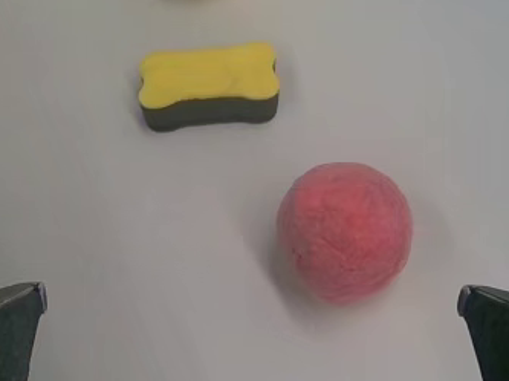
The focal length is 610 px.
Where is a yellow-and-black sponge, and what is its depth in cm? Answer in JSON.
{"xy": [216, 84], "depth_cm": 30.0}
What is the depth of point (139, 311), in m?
0.28
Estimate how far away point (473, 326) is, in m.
0.10
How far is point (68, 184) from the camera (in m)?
0.31
